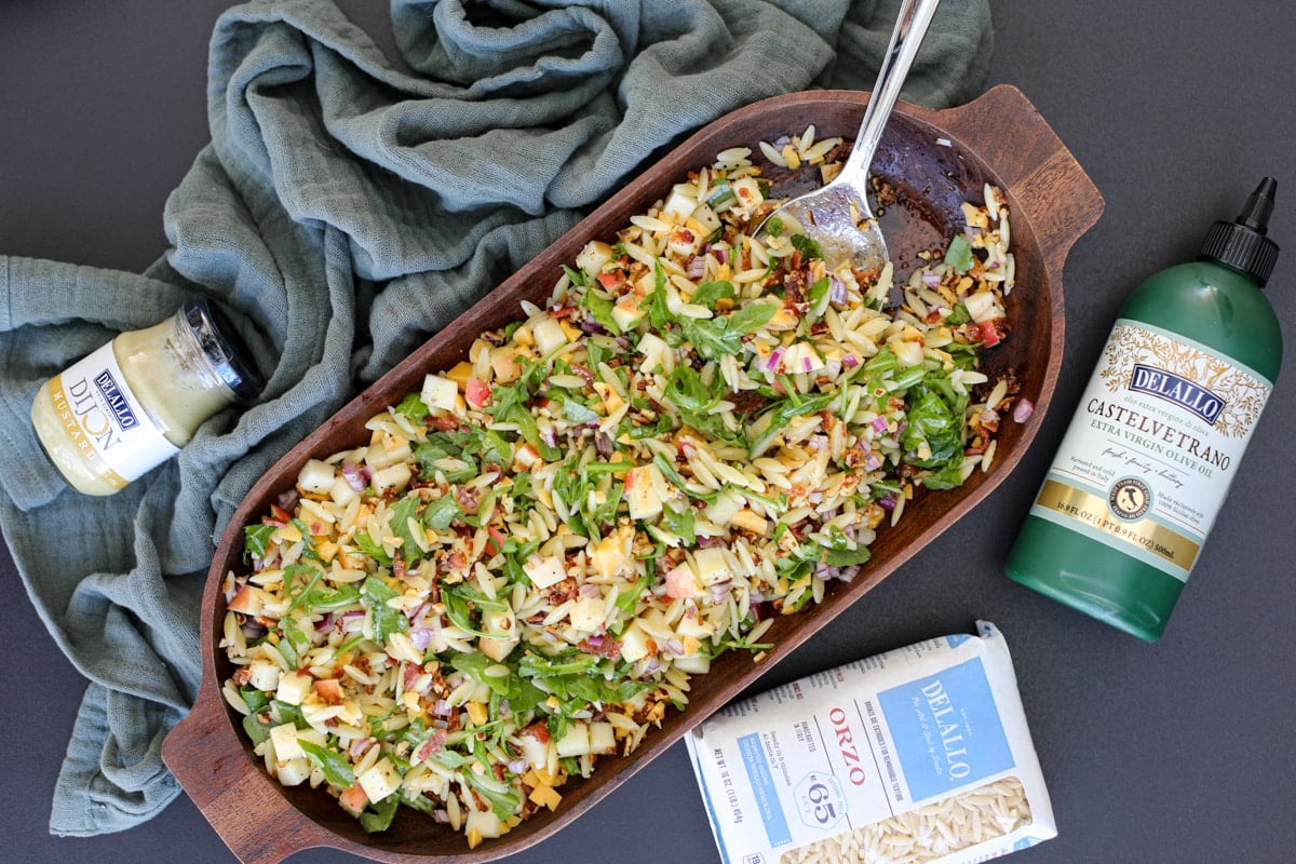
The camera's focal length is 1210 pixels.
Tell me the width of the olive oil bottle label seen at column 1152, row 446 in the real world. -> Approx. 2.9 in.
What depth does the camera see the green squeeze bottle seen at column 1158, row 434 at? -> Approx. 20.7 in.
Could you tell me the width of the black bottle cap seen at column 1245, row 238? -> Approx. 1.2 in.
Determine the physical width of the green squeeze bottle seen at column 1158, row 434. -> Approx. 2.9 in.
What is the Euclidean distance between the yellow label stripe seen at column 1116, row 526 and the olive oil bottle label seen at column 1152, row 446? -> Approx. 1.5 in.
Compute the norm of the vector from the wooden bowl handle seen at column 1029, row 167 to the black bottle cap seen at column 1245, row 238. -> Approx. 4.3 in.
I'd like the real length of the green squeeze bottle seen at column 1158, row 434, please. -> Approx. 8.1 in.
